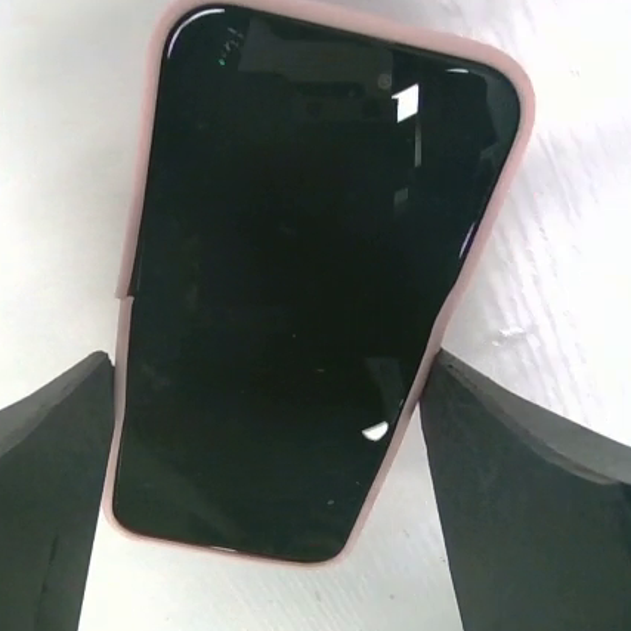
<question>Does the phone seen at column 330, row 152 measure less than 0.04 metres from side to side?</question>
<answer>No.</answer>
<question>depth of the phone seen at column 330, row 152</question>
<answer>11.6 centimetres.</answer>
